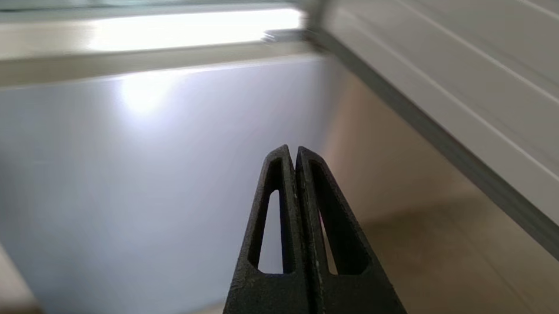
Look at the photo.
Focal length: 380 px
Let me know the depth of the point at (87, 308). Answer: 87.6 centimetres.
Depth of the point at (102, 30) from the viewer? Answer: 52.6 centimetres.
What's the depth to the point at (42, 177)? Answer: 56.8 centimetres.
Can you tell how far the point at (23, 276) is from the camera? Answer: 70.7 centimetres.
Measured from the camera, is the point at (292, 135) farther than the point at (212, 39)? (Y/N) Answer: Y.
does the camera sit more than 100 centimetres from the point at (50, 68)
(Y/N) Answer: N.
what's the real distance the point at (87, 308) to the point at (42, 177) Answer: 46.4 centimetres.
